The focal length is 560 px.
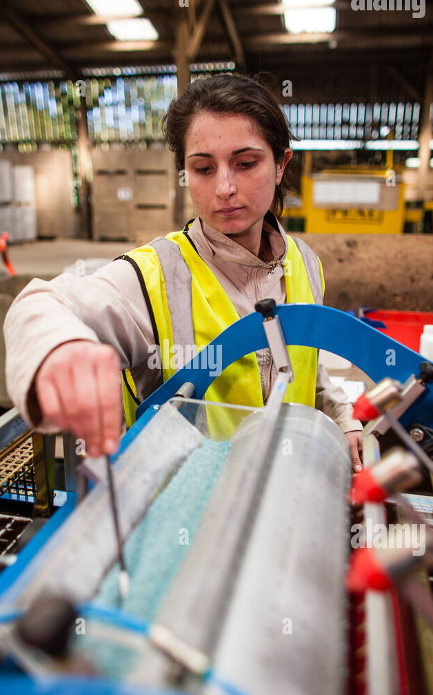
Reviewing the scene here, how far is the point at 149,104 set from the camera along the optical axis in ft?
45.7

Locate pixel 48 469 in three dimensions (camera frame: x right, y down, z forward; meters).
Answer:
(-0.37, 0.27, 1.20)

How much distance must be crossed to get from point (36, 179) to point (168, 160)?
11.1 ft

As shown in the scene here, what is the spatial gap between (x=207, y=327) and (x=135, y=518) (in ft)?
2.66

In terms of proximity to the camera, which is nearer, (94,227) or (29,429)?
(29,429)

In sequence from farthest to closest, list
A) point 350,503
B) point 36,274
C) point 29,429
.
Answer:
point 36,274 → point 29,429 → point 350,503

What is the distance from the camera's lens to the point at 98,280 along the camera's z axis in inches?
56.5

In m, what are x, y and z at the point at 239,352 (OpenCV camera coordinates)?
(0.05, 0.01, 1.23)

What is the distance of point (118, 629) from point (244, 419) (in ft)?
1.87

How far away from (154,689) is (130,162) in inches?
469

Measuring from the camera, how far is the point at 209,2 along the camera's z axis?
7869 mm

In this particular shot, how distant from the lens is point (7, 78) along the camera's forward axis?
14.1 meters

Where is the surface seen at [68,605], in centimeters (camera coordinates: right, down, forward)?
(-14, 25, 51)

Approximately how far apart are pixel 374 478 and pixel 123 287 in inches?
37.6

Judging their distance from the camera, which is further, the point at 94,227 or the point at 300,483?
the point at 94,227

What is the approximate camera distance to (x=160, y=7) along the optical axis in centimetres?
999

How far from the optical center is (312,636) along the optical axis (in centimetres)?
57

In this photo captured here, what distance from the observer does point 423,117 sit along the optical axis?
12.6 meters

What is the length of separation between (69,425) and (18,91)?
1578 cm

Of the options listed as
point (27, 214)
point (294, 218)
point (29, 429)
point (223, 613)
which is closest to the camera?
point (223, 613)

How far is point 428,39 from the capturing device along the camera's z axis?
11448 mm

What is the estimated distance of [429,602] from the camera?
1.82 feet

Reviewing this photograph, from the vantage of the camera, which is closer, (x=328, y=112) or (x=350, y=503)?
(x=350, y=503)
